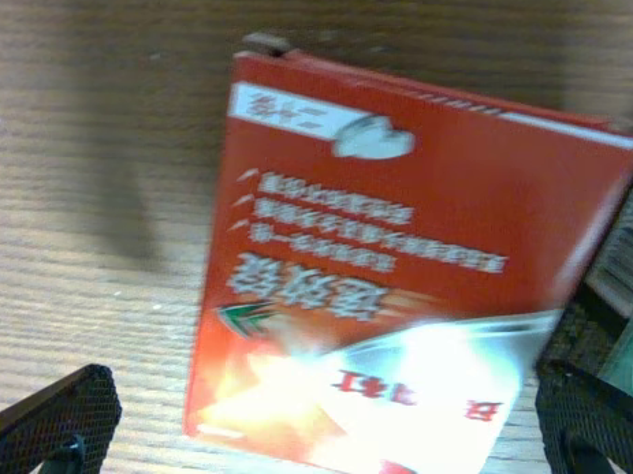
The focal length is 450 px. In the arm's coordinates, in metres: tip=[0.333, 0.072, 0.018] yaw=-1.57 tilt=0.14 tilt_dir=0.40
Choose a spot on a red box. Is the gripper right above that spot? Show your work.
Red box: at (420, 198)
Where the gripper would land: (312, 385)
Gap right in the picture: about 0.019 m
Gap up in the picture: about 0.043 m
Picture right, in the arm's axes = (cos(yaw), sin(yaw)) = (cos(-1.57), sin(-1.57)) = (0.001, -1.000)
Picture up, in the arm's axes = (-sin(yaw), cos(yaw)) = (1.000, 0.001)
Move = gap right * picture right + gap up * picture up = 0.019 * (0.001, -1.000) + 0.043 * (1.000, 0.001) = (0.043, -0.019) m
Goal = tip + move = (0.333, 0.072) + (0.043, -0.019) = (0.376, 0.053) m
Length of the move = sqrt(0.043^2 + (-0.019)^2) = 0.047 m
Lined up (within 0.02 m)? 0.047 >= 0.02, so no
